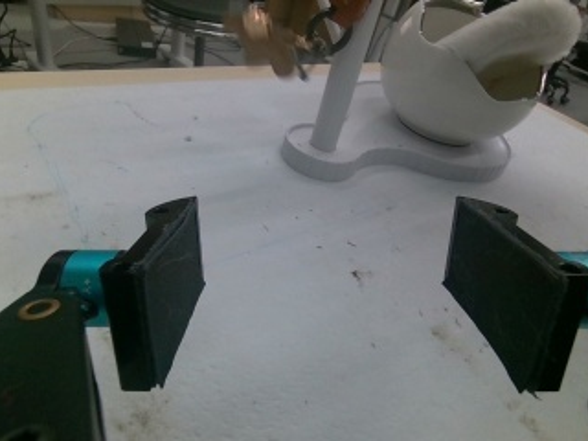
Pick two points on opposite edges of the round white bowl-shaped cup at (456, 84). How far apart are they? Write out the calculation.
Physical size ≈ 12.3 cm
Edge pixels: (392, 32), (511, 128)
Apparent size = √((511 − 392)² + (128 − 32)²) = 153 px
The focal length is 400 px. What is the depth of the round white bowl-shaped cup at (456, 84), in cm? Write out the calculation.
Distance from the camera = focal length × physical size ÷ apparent size = 400 × 12.3 ÷ 153 = 32.2 cm
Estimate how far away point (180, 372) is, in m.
0.16
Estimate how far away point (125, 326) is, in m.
0.07
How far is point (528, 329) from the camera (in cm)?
7.9
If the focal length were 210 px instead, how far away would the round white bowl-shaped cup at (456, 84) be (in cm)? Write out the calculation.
Distance from the camera = focal length × physical size ÷ apparent size = 210 × 12.3 ÷ 153 = 16.9 cm
